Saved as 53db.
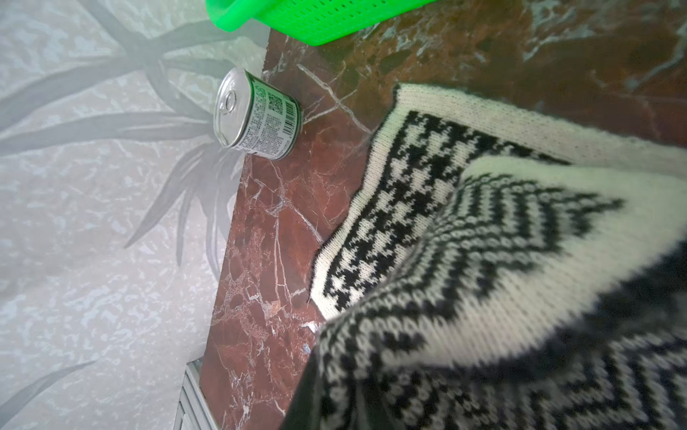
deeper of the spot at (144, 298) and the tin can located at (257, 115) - the spot at (144, 298)
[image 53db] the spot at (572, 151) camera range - 12 cm
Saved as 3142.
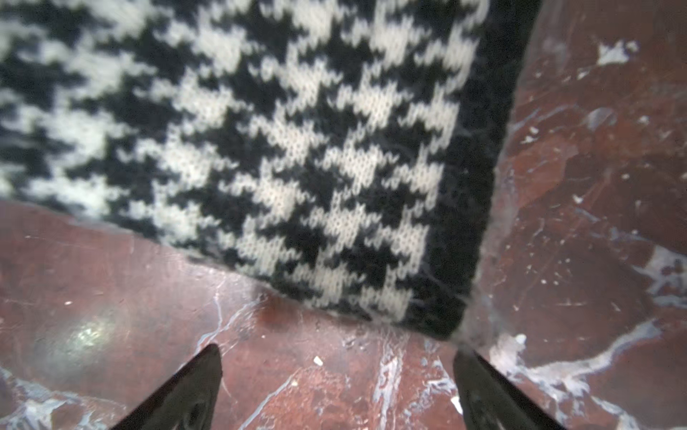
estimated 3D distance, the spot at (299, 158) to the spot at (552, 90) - 11 cm
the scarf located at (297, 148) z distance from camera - 9 cm
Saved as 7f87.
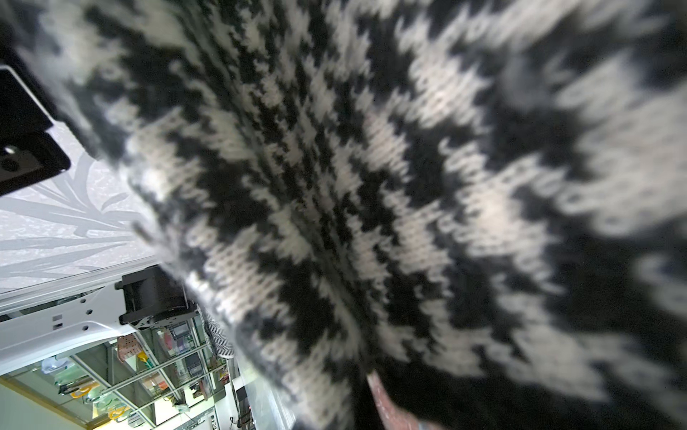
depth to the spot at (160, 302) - 35 cm
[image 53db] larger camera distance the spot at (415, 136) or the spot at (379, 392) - the spot at (415, 136)
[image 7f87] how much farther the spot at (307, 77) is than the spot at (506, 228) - 3 cm
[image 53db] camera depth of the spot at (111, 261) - 31 cm
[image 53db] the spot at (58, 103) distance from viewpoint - 25 cm
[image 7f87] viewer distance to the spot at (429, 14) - 4 cm
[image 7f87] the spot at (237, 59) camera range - 7 cm
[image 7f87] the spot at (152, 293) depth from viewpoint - 35 cm
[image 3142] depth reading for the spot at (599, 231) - 11 cm
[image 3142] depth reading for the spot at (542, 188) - 11 cm
